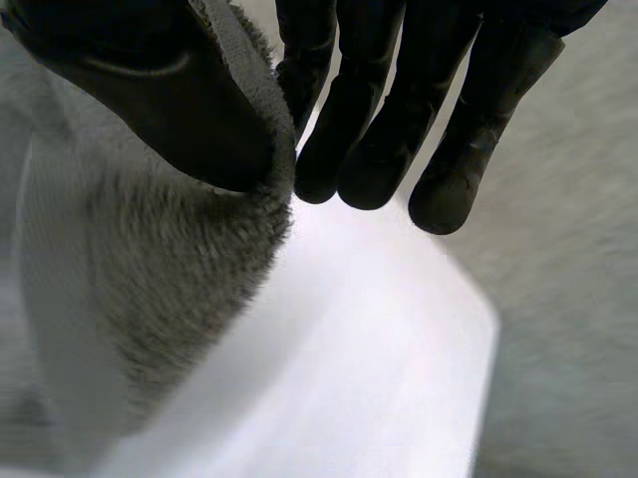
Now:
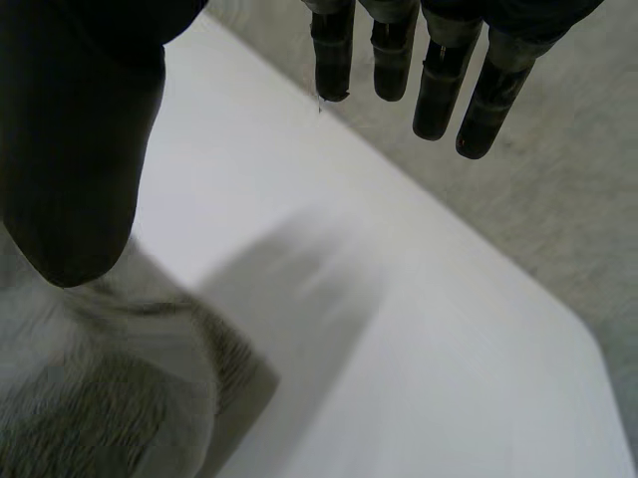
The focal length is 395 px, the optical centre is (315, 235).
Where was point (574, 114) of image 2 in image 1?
[506, 168]
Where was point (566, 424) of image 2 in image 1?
[450, 365]
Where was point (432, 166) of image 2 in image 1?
[407, 185]
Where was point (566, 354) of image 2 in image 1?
[469, 327]
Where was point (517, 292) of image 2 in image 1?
[448, 282]
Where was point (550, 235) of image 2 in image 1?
[480, 247]
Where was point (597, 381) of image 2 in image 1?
[485, 346]
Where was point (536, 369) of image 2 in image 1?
[443, 332]
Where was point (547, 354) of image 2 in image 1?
[455, 324]
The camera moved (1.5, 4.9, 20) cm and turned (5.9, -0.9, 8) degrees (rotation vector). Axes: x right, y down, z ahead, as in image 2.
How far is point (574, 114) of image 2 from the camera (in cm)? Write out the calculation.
Match in image 1: (506, 168)
Lens distortion: small
Without the rotation = (506, 168) rotated by (-5.9, 0.9, -8) degrees = (502, 183)
Parallax in x = 502 - 574 = -72 px
Pixels from centre = 502 - 315 = 187 px
Depth = (focal length * move right - pixels from centre * move ahead) / parallax = (395 * 1.5 - 187 * 20) / (-72) = (592.5 - 3740) / (-72) = -3147.5 / (-72) = 43.7 cm
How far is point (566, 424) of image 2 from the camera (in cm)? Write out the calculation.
Match in image 1: (450, 365)
Lens distortion: small
Without the rotation = (450, 365) rotated by (-5.9, 0.9, -8) degrees = (483, 391)
Parallax in x = 483 - 566 = -83 px
Pixels from centre = 483 - 315 = 168 px
Depth = (focal length * move right - pixels from centre * move ahead) / parallax = (395 * 1.5 - 168 * 20) / (-83) = (592.5 - 3360) / (-83) = -2767.5 / (-83) = 33.3 cm
